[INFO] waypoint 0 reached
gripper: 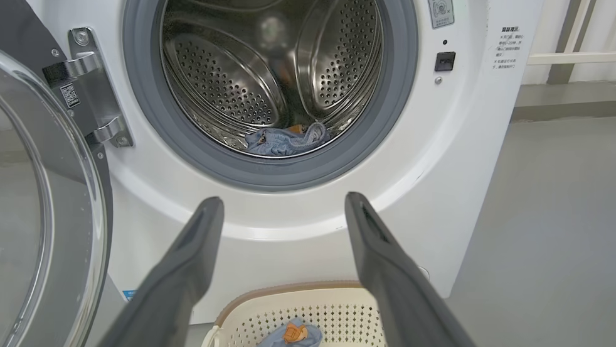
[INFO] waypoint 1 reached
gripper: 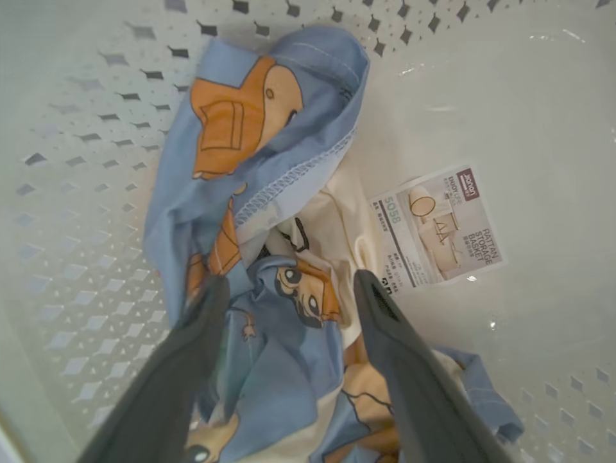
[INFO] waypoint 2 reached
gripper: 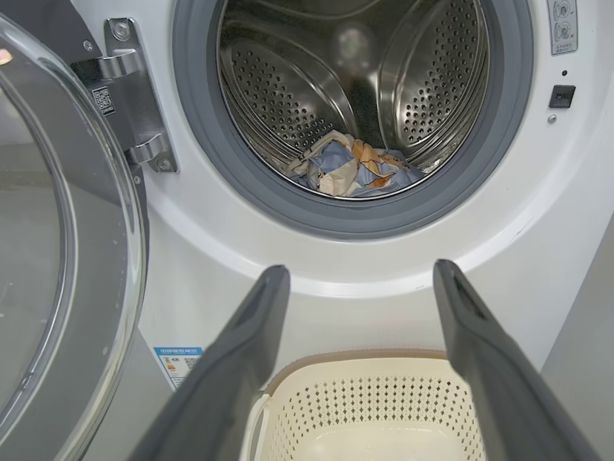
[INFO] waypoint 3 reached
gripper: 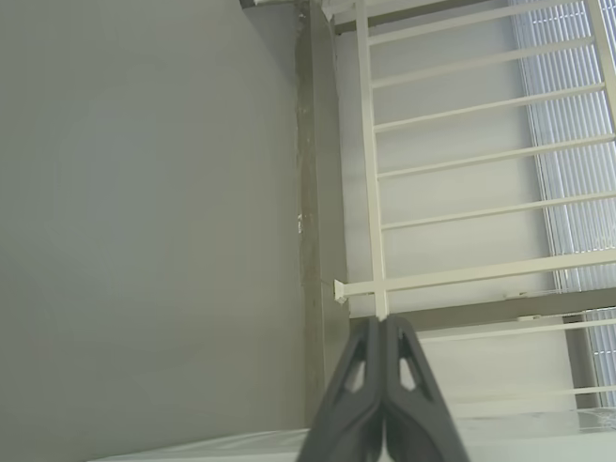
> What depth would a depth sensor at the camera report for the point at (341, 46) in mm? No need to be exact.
around 1683 millimetres
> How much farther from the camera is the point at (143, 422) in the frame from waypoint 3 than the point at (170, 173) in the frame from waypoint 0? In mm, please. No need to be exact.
357 millimetres
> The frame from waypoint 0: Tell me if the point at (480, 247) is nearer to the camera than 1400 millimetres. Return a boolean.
true
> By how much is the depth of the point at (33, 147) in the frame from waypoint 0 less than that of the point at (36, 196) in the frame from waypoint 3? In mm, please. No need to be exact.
447 millimetres
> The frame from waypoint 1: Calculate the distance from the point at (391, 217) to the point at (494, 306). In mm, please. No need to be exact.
around 65 millimetres
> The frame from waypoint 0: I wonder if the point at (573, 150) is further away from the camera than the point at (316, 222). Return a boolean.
true
